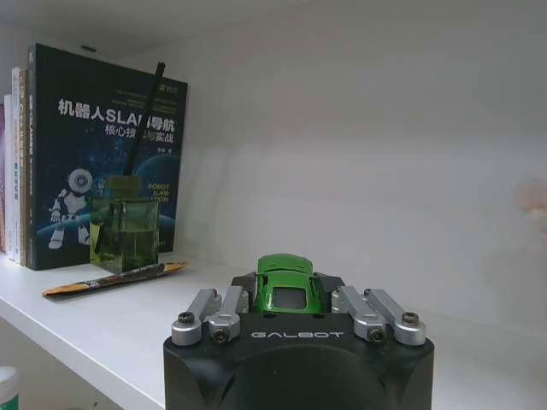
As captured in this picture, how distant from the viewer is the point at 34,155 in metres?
0.377

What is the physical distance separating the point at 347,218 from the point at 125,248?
0.825ft

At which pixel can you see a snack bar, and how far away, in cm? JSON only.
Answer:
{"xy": [112, 278], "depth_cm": 34.7}

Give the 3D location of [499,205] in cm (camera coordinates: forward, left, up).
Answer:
(28.2, -19.5, 0.2)

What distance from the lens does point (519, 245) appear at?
275 millimetres

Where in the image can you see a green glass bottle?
(131, 235)

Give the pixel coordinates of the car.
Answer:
(284, 272)

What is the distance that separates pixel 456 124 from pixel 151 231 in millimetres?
342

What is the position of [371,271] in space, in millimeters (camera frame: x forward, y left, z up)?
(348, -106, -66)

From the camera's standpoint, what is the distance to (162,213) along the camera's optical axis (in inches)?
20.08

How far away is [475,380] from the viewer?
0.209m

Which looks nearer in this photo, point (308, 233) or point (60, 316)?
point (60, 316)

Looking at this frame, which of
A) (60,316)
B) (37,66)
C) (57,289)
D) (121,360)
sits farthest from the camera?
(37,66)

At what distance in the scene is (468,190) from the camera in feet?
0.967

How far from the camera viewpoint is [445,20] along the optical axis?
30.1cm

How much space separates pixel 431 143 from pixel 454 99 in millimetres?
42

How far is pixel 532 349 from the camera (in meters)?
0.250

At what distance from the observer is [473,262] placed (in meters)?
0.294

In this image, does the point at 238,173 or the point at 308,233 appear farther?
the point at 238,173

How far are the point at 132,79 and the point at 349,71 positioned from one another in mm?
281
